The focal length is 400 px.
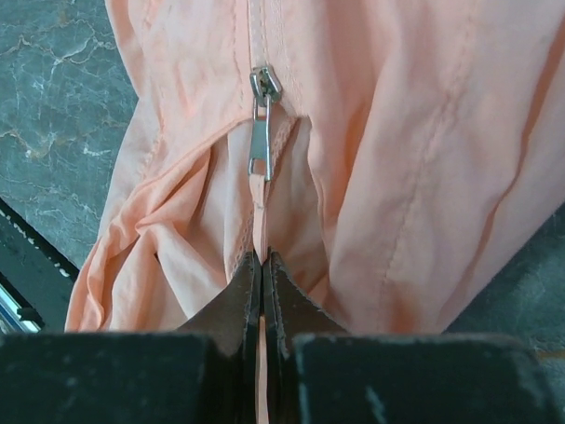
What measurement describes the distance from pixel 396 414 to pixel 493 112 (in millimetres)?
116

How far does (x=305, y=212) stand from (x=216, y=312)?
7.5 cm

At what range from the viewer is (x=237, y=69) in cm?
16.1

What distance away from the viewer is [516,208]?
0.127 m

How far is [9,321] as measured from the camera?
272 mm

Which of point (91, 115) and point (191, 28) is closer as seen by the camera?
point (191, 28)

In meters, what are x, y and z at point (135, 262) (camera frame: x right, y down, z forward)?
(-0.070, 0.024, 0.189)

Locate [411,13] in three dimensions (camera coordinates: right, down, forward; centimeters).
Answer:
(4.1, -6.3, 12.9)

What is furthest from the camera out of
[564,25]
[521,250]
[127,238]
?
[127,238]

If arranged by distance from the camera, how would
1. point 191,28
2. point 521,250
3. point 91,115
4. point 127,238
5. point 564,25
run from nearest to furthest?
point 564,25 < point 521,250 < point 191,28 < point 127,238 < point 91,115

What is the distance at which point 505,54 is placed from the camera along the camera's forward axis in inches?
4.71

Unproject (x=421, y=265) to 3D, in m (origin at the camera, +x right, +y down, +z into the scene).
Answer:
(0.045, 0.017, 0.134)

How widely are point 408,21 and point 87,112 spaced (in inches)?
7.71

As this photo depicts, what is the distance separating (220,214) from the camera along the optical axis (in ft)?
0.589

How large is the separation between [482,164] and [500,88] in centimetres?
2.3

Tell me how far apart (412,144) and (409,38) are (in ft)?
0.111

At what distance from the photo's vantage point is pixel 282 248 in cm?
15.9

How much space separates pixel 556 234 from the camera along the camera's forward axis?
0.134 m

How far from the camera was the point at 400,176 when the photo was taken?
131 millimetres

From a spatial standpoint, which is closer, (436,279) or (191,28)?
(436,279)

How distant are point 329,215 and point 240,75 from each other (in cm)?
6.6

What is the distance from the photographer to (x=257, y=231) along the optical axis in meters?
0.149

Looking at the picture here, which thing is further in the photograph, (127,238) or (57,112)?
(57,112)
